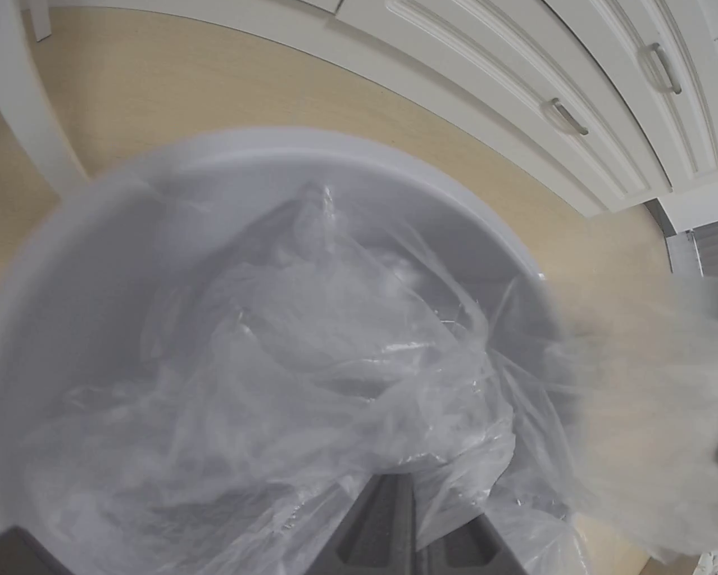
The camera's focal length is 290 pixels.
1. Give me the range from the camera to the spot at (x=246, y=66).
13.5 inches
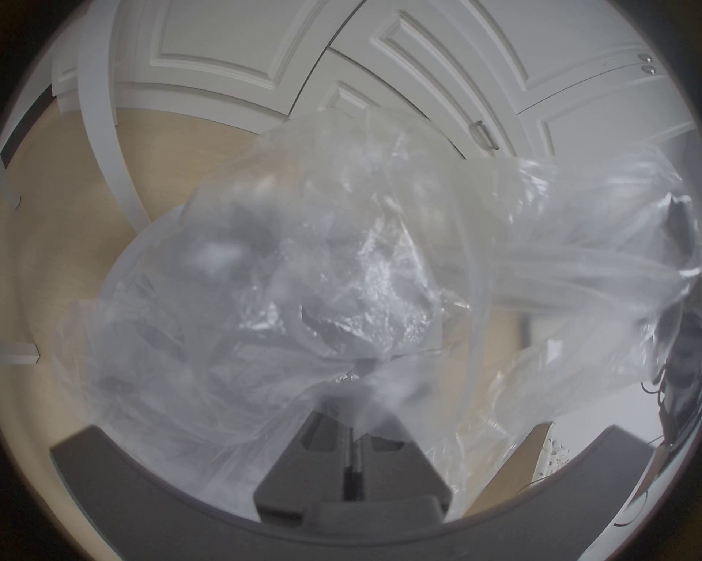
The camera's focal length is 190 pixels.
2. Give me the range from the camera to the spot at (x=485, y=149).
14.5 inches
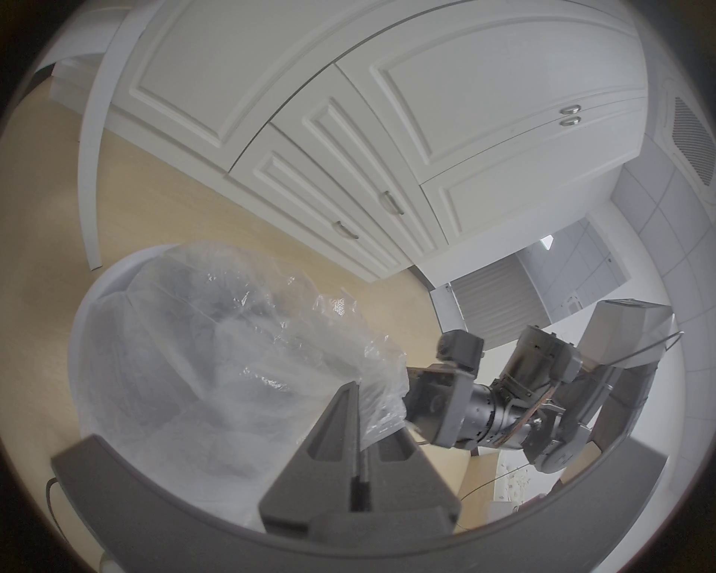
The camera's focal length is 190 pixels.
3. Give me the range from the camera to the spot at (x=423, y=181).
20.5 inches
